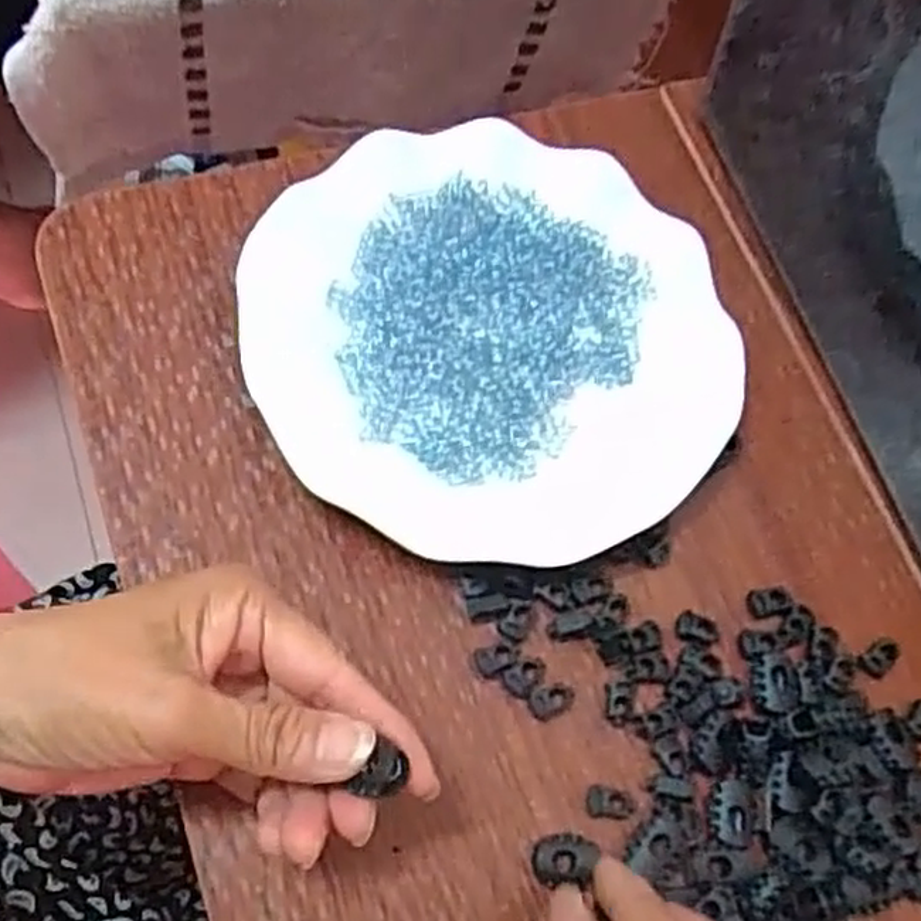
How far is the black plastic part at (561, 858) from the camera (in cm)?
32.8
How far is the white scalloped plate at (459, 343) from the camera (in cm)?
38.1
